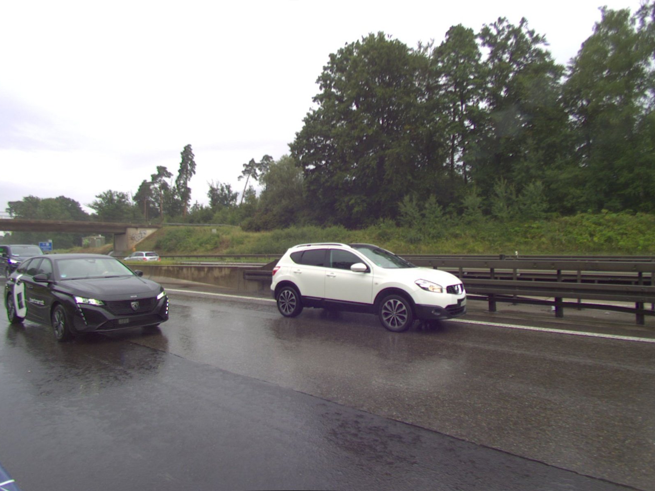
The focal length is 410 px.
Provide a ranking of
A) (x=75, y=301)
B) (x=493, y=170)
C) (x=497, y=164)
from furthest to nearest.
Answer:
(x=497, y=164)
(x=493, y=170)
(x=75, y=301)

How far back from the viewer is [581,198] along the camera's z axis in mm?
39718

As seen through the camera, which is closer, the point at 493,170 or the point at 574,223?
the point at 574,223

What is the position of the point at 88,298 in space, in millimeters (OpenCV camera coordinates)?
(-3976, 852, 6511)

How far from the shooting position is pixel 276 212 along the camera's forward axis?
62.6 m

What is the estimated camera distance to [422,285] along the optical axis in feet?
26.4

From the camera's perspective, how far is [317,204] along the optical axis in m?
61.3

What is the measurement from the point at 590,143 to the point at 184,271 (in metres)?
45.3

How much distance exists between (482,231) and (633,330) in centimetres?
2974

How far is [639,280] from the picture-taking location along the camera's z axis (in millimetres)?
9304

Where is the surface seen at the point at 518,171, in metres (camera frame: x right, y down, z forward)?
(19.01, -7.19, 42.35)

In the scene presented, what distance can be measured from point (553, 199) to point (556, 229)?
37.2 ft

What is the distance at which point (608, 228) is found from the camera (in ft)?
102

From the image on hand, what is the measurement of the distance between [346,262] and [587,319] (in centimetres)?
502

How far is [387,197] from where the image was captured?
159 ft

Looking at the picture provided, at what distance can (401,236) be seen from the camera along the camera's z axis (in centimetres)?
4090

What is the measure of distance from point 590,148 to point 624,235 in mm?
19076

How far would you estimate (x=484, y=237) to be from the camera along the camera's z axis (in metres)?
35.9

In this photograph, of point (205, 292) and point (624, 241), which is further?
point (624, 241)

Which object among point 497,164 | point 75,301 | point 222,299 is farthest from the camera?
point 497,164

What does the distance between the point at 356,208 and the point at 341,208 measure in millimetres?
3440

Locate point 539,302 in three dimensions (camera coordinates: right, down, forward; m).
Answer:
(4.55, 1.20, 9.18)
